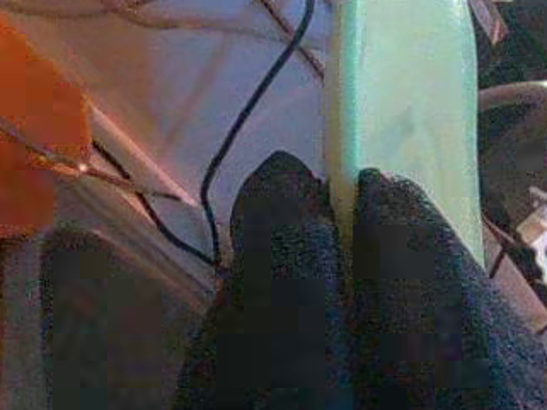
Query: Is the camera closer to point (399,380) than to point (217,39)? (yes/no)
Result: yes
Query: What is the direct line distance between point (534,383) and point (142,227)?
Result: 521 millimeters
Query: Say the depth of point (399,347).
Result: 67 millimeters
